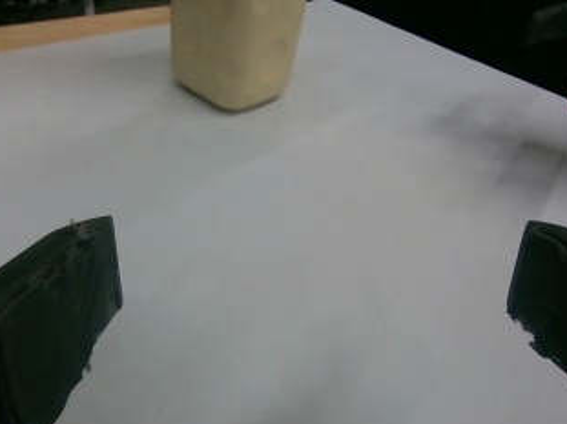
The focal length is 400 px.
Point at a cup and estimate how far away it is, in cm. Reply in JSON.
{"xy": [234, 50], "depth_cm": 27.8}
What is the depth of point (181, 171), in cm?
25.4
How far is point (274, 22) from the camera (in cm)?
28.1
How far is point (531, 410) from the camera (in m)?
0.181
